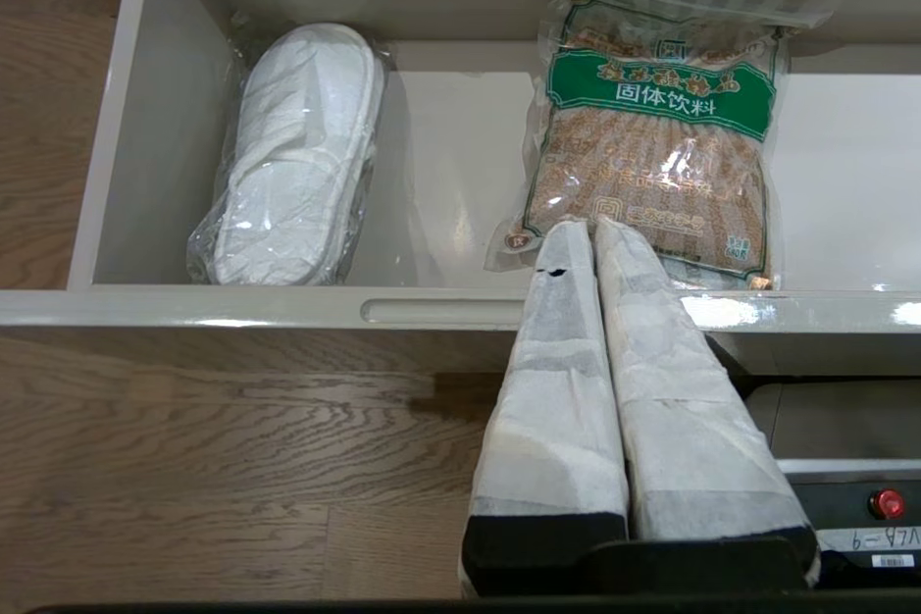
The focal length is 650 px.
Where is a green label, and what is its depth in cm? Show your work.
Location: (692, 95)
Edges: (550, 69), (771, 106)
Span in pixels = √((771 - 550)² + (106 - 69)²) = 224 px
Physical span ≈ 18.9 cm
Depth = focal length × physical span / span in pixels = 650 × 18.9 / 224 = 54.8 cm
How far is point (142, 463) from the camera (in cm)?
87.4
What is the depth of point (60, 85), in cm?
102.8
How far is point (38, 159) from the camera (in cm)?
99.7
